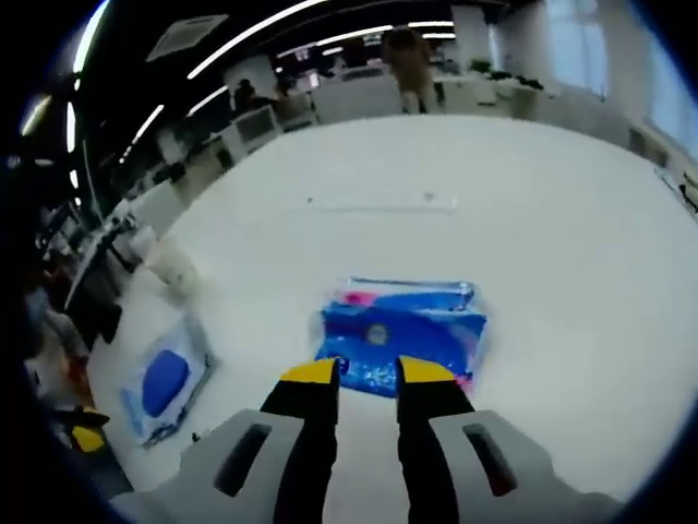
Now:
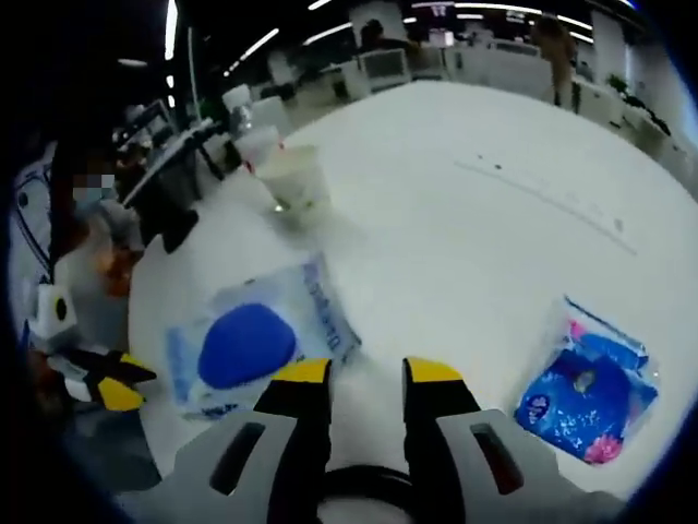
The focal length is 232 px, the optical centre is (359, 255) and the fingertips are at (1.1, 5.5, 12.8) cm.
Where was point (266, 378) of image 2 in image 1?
[177, 398]
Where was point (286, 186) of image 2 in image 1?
[162, 269]
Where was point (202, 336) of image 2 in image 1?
[140, 385]
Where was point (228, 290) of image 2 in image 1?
[148, 349]
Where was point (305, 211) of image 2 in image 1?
[180, 283]
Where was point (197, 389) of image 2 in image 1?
[146, 421]
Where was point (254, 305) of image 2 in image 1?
[164, 351]
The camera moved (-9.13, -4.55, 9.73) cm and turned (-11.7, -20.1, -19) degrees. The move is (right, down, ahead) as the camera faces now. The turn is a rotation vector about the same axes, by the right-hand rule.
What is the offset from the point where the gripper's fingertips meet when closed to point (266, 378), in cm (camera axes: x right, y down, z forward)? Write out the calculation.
Same point in image 1: (177, 398)
Lens distortion: too large to triangulate
Depth by eye ≈ 15.2 cm
Right of the camera ≈ -7.3 cm
Down from the camera ≈ 9.6 cm
From the fingertips = (right, down, depth) − fingertips = (-7.3, 9.6, 15.2) − (1.1, 5.5, 12.8) = (-8.4, 4.1, 2.4) cm
If I closed now, would that point be between the fingertips? no
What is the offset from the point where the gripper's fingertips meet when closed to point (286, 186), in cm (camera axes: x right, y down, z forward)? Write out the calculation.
Same point in image 1: (162, 269)
Lens distortion: too large to triangulate
Depth by eye ≈ 20.5 cm
Right of the camera ≈ -7.0 cm
Down from the camera ≈ -6.6 cm
From the fingertips = (right, down, depth) − fingertips = (-7.0, -6.6, 20.5) − (1.1, 5.5, 12.8) = (-8.1, -12.1, 7.7) cm
If I closed now, would that point be between the fingertips? no
